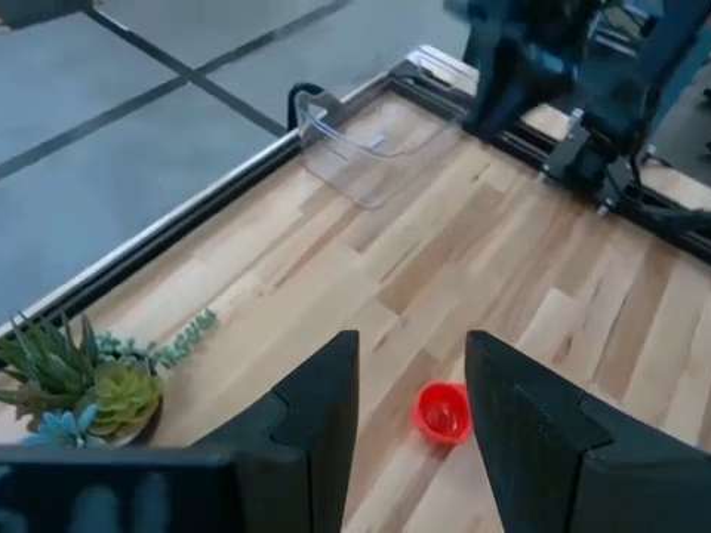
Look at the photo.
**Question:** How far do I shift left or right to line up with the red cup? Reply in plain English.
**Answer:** Measured left/right from the fingertips, the red cup sits 0.059 metres to the right.

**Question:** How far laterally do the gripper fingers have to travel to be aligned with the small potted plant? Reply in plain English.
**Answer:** Centering the tool tip on the small potted plant calls for a sideways translation of 0.252 metres to the left.

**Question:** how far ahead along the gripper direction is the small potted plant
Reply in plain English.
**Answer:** The forward distance from the fingertips along the tool axis to the small potted plant is 0.241 metres.

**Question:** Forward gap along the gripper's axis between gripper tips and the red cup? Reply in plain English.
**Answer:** In the gripper's forward direction, the gap from the tips to the red cup measures 0.333 metres.

